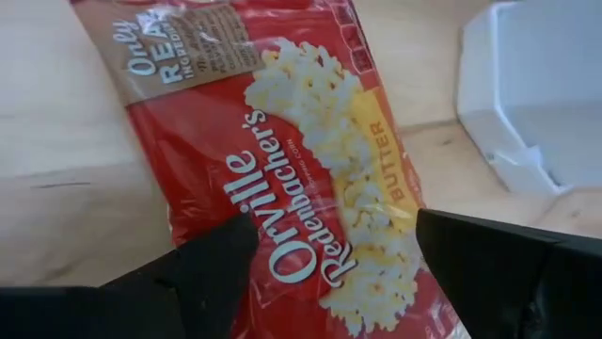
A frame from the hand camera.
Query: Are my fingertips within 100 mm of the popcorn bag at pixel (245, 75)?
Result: Yes.
